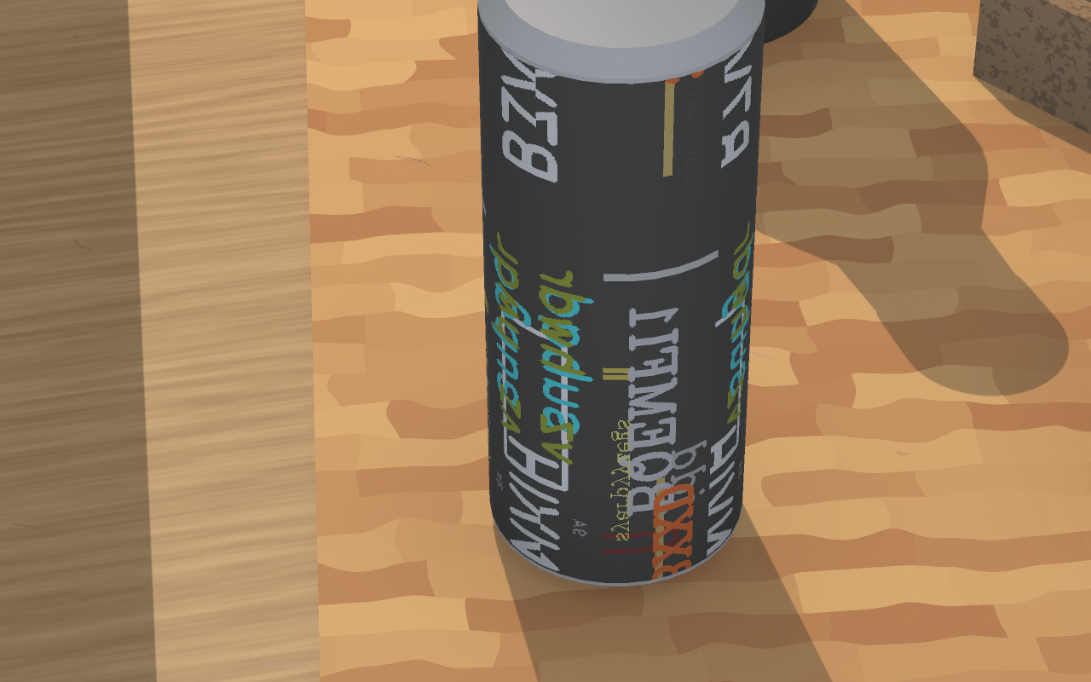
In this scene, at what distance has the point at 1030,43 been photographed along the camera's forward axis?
2.495 ft

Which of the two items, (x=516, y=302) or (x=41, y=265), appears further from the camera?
(x=41, y=265)

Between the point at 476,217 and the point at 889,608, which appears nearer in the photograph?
the point at 889,608

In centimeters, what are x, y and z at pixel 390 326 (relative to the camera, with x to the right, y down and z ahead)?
(-3.5, -0.3, 70.6)

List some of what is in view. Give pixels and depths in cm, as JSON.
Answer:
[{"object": "can", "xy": [618, 277], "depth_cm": 58.4}]

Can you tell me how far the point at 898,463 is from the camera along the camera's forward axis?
0.670m

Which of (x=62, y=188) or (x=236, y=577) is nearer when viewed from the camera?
(x=236, y=577)

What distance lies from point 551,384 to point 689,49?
0.266 feet

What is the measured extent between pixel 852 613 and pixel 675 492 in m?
0.046

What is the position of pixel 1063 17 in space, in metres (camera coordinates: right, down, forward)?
(0.124, -0.078, 0.748)

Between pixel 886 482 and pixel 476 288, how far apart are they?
111mm

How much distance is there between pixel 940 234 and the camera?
73.0 cm

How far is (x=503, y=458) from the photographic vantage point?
0.631m

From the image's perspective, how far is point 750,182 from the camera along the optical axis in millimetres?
590

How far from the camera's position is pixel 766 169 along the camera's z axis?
2.463 ft

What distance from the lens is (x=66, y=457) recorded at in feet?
2.210

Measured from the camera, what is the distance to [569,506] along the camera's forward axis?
624mm

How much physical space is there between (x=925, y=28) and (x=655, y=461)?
22.2 cm
